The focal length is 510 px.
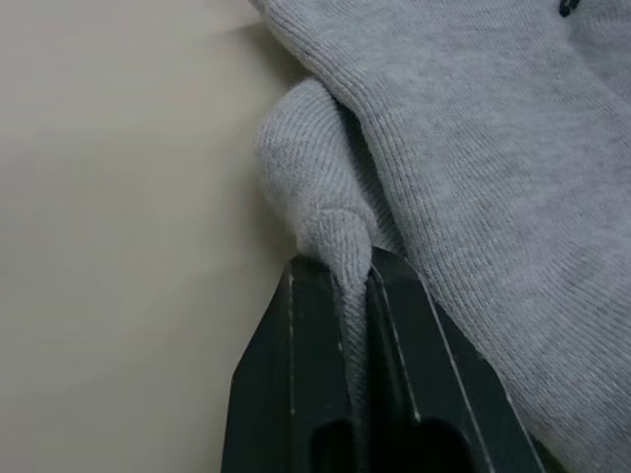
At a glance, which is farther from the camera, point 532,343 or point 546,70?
point 546,70

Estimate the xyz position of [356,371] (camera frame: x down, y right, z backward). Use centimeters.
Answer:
(1.9, 0.6, -7.3)

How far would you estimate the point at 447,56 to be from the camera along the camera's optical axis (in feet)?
0.429

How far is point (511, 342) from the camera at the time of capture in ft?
0.289

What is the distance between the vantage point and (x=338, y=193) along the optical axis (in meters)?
0.087

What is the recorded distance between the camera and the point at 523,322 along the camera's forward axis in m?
0.090

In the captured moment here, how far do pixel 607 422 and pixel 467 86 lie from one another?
7.8 cm

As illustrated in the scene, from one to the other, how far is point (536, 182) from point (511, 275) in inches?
1.15

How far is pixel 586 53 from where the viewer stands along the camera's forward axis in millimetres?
158

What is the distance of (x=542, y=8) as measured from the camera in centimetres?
15.8

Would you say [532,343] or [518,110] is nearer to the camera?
[532,343]

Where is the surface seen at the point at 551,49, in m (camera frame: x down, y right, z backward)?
(-0.055, 0.069, -0.150)

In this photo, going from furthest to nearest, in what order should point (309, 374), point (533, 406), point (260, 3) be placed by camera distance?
point (260, 3), point (533, 406), point (309, 374)

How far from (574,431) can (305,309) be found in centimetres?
5.0

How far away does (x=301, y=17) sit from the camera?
0.117 meters

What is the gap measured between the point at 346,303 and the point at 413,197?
31 mm

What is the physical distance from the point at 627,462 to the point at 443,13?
0.115 meters

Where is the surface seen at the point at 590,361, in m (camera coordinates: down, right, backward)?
(0.021, 0.046, -0.088)

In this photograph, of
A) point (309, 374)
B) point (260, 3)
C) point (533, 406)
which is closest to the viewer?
point (309, 374)

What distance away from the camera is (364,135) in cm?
10.3

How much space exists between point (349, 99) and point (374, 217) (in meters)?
0.026

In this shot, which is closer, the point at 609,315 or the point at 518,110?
the point at 609,315

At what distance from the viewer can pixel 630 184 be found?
0.412 feet
